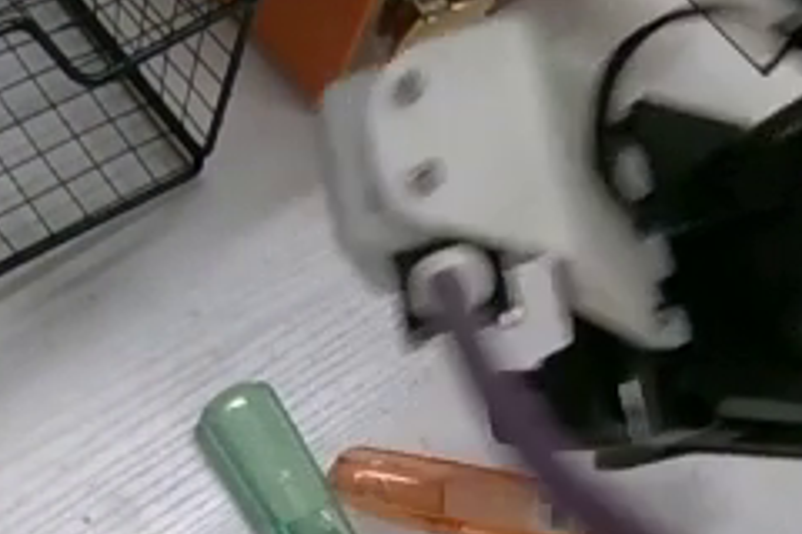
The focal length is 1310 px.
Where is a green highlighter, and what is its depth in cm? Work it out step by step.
Pixel: (252, 438)
Edge pixels: (255, 526), (327, 484)
Span in the image = sqrt((327 - 255)^2 + (526 - 484)^2) = 83 px
Physical span: about 2.7 cm
Distance from the camera = focal length * physical span / span in the image = 1310 * 2.7 / 83 = 42.6 cm
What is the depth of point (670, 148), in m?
0.300
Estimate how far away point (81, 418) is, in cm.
42.4
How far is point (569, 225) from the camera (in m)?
0.258
